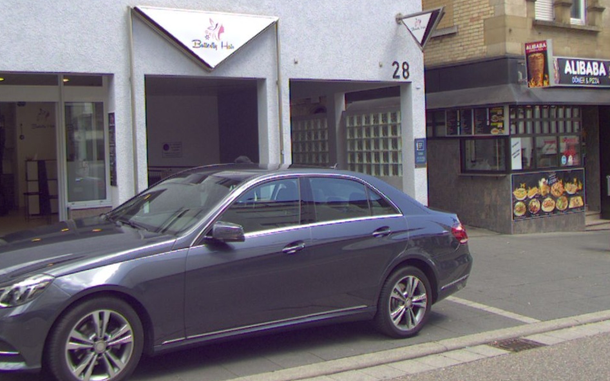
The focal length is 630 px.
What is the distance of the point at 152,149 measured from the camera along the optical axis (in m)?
16.8

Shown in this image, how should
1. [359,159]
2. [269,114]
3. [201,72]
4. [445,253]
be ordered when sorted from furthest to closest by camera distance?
[359,159], [269,114], [201,72], [445,253]

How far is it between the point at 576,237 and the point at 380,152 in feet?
12.9

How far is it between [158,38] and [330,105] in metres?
5.62

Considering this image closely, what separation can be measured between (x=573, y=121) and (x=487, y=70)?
9.02ft

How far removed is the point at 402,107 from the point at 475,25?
10.9ft

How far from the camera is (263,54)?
32.7 feet

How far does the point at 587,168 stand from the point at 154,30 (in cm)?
1179

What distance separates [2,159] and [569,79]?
43.0 feet

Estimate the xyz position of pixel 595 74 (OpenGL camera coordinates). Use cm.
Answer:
(662, 259, -1549)

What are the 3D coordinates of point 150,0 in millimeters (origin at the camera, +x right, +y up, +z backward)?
(-2219, 2611, -8780)

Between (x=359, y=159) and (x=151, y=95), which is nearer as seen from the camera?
(x=359, y=159)

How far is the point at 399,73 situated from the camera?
1175 centimetres

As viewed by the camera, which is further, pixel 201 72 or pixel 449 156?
pixel 449 156

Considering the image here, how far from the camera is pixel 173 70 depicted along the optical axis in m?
9.02

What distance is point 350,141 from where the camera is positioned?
1367 centimetres

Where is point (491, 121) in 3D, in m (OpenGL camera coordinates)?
(3.82, 1.40, -13.75)

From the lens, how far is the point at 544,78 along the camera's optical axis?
43.4ft

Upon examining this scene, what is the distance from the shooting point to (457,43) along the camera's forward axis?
47.2ft

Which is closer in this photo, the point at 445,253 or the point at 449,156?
the point at 445,253

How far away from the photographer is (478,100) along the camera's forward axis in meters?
13.5

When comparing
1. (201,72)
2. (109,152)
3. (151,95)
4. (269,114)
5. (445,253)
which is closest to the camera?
(445,253)

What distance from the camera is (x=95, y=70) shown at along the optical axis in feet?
27.2
